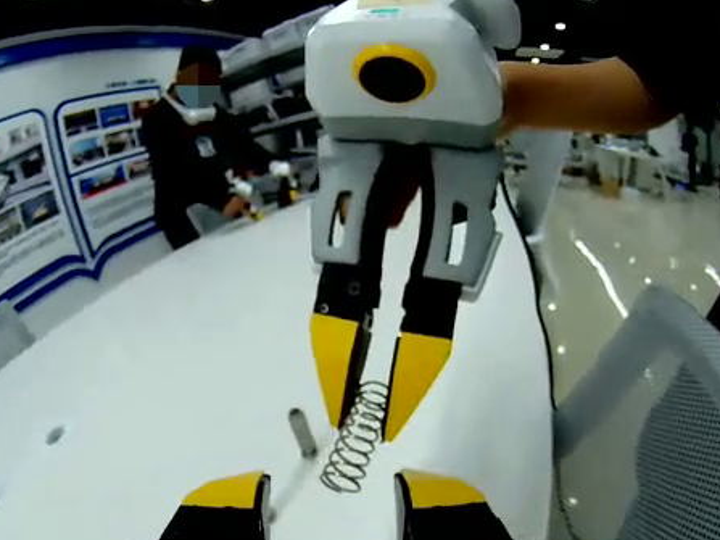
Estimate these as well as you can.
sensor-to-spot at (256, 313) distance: 0.57 meters
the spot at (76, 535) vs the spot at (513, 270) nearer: The spot at (76, 535)
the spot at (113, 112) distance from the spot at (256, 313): 2.31 meters
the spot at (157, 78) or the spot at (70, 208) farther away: The spot at (157, 78)
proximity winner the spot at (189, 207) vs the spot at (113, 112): The spot at (189, 207)
